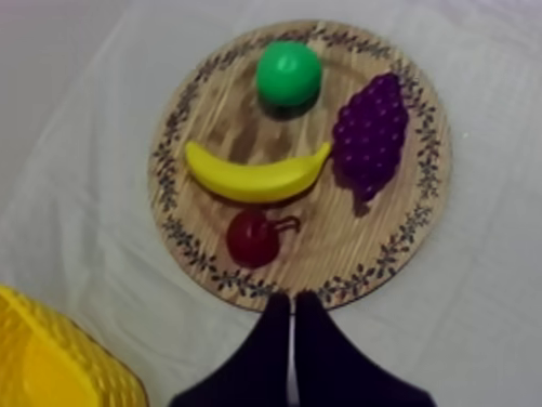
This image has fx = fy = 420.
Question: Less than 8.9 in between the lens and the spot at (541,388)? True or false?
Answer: False

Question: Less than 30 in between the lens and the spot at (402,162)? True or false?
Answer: True

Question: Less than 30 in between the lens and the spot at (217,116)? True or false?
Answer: True

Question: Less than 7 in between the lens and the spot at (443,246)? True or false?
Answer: False

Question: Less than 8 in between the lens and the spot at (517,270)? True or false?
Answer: False

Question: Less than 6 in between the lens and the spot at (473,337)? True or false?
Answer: False

